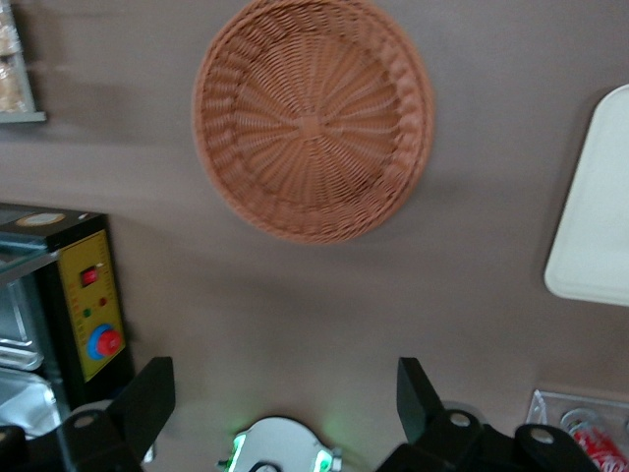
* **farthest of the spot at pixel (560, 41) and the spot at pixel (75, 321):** the spot at pixel (75, 321)
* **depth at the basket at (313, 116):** 494 millimeters
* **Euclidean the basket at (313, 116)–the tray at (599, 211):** 379 millimeters
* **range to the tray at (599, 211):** 472 millimeters
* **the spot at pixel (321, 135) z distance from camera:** 500 millimeters
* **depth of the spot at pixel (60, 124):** 580 millimeters
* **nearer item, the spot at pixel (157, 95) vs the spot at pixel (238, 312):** the spot at pixel (157, 95)
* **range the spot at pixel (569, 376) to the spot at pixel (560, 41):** 453 millimeters
